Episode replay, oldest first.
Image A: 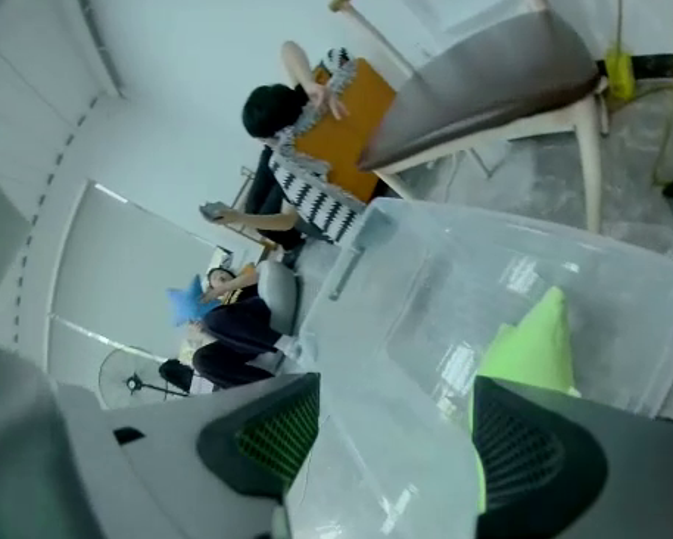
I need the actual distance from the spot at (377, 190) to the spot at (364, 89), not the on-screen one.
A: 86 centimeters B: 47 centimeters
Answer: B: 47 centimeters
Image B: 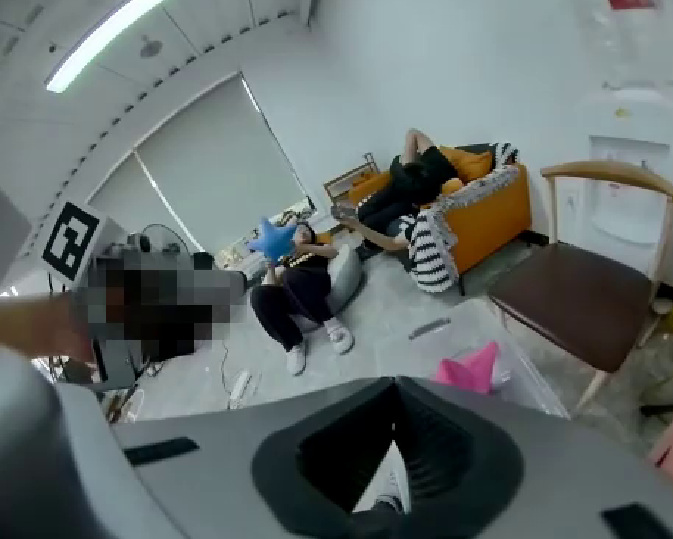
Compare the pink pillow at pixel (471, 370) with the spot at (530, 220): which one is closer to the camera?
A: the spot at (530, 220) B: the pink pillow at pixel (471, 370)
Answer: B: the pink pillow at pixel (471, 370)
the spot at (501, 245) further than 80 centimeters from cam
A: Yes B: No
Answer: A: Yes
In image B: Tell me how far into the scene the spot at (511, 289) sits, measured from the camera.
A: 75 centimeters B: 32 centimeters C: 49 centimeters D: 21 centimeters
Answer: C: 49 centimeters
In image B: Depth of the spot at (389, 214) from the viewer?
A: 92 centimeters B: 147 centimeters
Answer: B: 147 centimeters
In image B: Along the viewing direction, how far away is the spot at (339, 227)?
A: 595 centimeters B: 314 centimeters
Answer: B: 314 centimeters
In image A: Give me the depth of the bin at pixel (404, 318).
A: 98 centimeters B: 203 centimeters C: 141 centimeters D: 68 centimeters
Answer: D: 68 centimeters
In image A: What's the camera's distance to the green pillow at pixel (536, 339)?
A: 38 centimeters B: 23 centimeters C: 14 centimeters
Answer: B: 23 centimeters
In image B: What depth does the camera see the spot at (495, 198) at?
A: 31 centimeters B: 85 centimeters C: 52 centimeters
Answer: B: 85 centimeters
